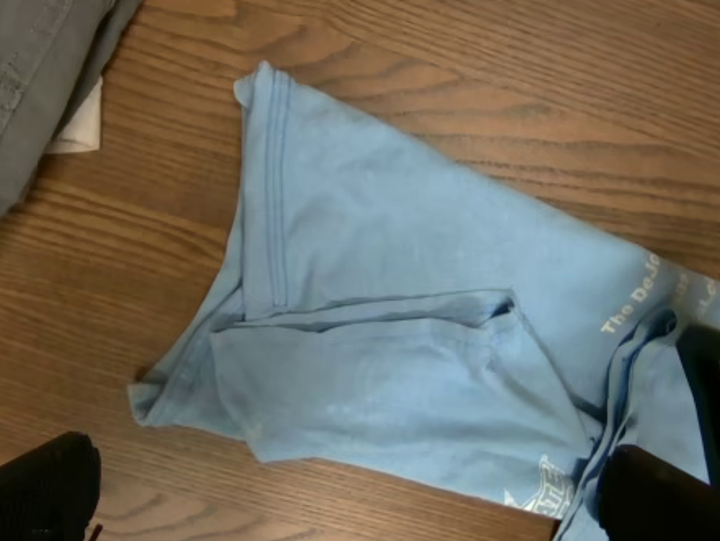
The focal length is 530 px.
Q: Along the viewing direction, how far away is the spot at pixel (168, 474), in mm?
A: 311 mm or so.
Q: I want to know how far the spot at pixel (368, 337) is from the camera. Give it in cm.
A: Somewhere near 30.3 cm.
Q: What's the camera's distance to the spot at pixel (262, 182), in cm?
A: 28.2 cm.
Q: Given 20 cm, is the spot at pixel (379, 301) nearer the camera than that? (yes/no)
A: no
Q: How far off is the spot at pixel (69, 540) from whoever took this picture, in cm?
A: The spot at pixel (69, 540) sits about 8.5 cm away.
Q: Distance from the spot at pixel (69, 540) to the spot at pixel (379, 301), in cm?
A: 22.8 cm or so.
